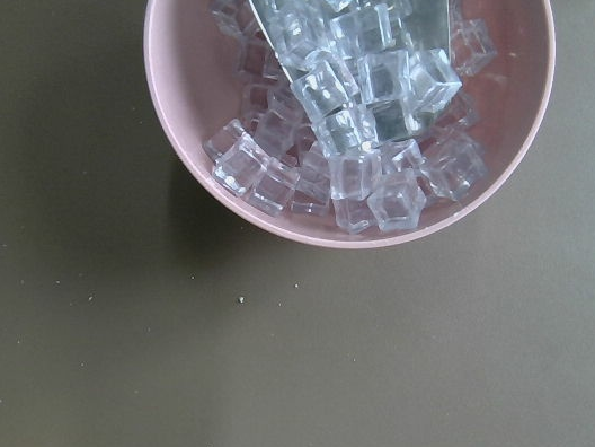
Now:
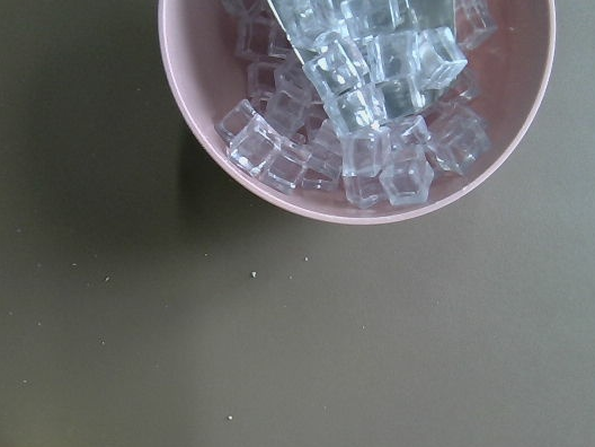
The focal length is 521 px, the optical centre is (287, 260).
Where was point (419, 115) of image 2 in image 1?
[412, 139]
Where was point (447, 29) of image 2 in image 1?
[442, 51]
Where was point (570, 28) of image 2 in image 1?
[577, 58]
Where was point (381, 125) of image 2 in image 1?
[372, 148]
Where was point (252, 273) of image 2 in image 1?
[240, 299]
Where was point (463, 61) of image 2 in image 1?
[457, 83]
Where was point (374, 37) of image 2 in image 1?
[364, 57]
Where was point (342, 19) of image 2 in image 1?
[333, 40]
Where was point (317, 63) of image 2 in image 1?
[306, 83]
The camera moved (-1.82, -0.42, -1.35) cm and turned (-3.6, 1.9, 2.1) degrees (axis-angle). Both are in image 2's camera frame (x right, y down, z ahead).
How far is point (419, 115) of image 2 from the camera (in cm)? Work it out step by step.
In image 1: (412, 139)
Lens distortion: small
Corrected for the turn = (412, 139) rotated by (3.6, -1.9, -2.1) degrees = (391, 101)
Parallax in x = 391 − 419 = -28 px
Pixels from centre = 391 − 287 = 104 px
Depth = (focal length × move right − pixels from centre × move ahead) / parallax = (521 × (-1.82) − 104 × (-1.35)) / (-28) = (-948.22 − (-140.4)) / (-28) = -807.82 / (-28) = 28.9 cm
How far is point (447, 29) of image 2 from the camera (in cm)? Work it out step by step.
In image 1: (442, 51)
Lens distortion: small
Corrected for the turn = (442, 51) rotated by (3.6, -1.9, -2.1) degrees = (419, 9)
Parallax in x = 419 − 447 = -28 px
Pixels from centre = 419 − 287 = 132 px
Depth = (focal length × move right − pixels from centre × move ahead) / parallax = (521 × (-1.82) − 132 × (-1.35)) / (-28) = (-948.22 − (-178.2)) / (-28) = -770.02 / (-28) = 27.5 cm
